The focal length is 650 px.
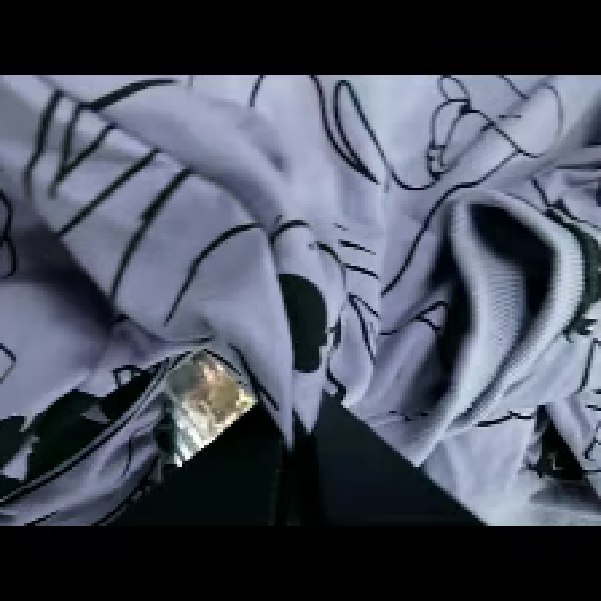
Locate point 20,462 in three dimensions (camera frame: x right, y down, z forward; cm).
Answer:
(-8.9, 5.2, 22.0)

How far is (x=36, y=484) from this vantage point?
227 mm

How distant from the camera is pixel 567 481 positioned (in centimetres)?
35.4

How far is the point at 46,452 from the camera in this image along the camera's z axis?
8.84 inches

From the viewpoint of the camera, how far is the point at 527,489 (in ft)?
1.13

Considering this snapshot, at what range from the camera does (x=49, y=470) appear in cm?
22.8

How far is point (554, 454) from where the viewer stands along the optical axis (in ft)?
1.13

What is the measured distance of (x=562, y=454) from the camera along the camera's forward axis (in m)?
0.35

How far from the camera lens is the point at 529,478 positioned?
13.56 inches

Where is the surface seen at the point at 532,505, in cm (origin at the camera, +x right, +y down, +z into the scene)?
(13.6, 10.6, 34.8)

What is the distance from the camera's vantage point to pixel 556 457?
1.132ft
